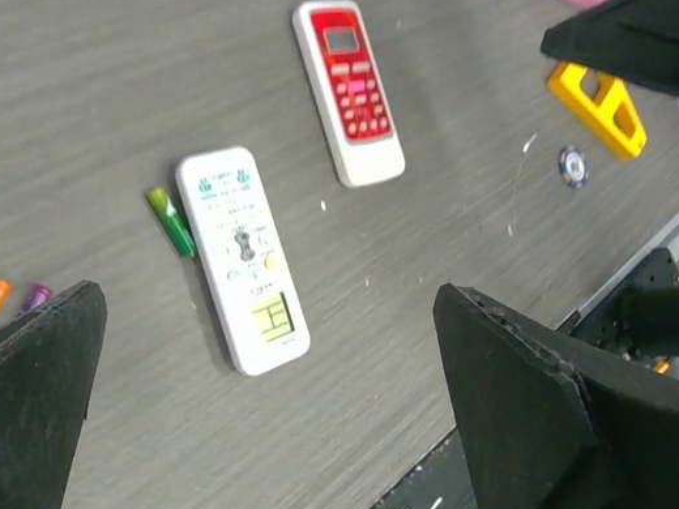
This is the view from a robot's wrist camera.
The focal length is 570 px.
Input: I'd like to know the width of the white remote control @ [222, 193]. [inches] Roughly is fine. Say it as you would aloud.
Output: two inches
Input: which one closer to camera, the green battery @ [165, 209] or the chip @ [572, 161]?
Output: the green battery
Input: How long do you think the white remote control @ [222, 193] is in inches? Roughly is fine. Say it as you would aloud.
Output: five inches
